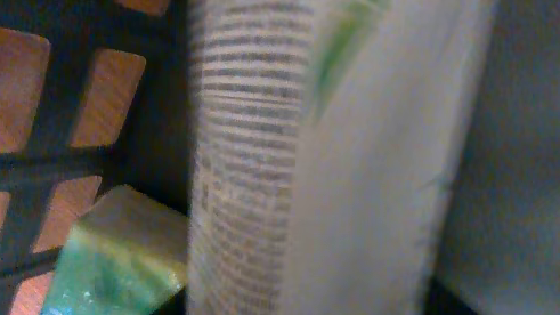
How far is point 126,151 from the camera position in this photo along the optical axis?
0.110 m

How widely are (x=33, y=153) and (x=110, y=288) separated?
1.42 inches

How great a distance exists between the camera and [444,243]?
0.296 feet

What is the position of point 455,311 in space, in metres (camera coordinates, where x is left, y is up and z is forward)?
(-0.032, -0.028, 0.064)

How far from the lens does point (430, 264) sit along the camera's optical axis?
0.092m

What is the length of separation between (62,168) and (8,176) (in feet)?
0.038

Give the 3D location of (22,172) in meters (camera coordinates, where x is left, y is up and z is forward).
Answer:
(0.059, -0.004, 0.090)

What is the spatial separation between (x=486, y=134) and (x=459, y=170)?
1.1 centimetres

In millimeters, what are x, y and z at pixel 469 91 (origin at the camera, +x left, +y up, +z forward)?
(-44, 15, 83)

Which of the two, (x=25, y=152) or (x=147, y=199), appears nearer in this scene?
(x=25, y=152)

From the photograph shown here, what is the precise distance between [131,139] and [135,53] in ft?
0.083

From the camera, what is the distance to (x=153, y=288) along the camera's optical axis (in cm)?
9.1

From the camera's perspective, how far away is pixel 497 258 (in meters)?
0.086

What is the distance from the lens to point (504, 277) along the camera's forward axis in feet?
0.281

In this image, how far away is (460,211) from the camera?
0.087 m

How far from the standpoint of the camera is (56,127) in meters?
0.091

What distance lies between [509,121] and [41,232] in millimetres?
121

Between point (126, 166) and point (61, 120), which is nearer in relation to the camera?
point (61, 120)

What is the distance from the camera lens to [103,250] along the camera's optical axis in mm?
92
